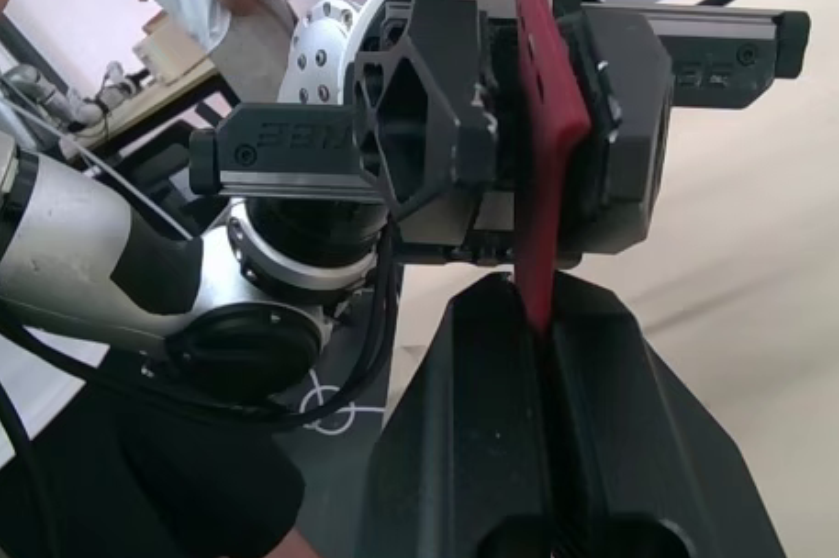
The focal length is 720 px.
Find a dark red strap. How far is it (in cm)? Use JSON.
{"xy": [560, 120], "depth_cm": 7.0}
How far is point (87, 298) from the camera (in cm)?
27.7
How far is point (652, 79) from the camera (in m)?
0.076
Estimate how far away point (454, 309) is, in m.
0.081
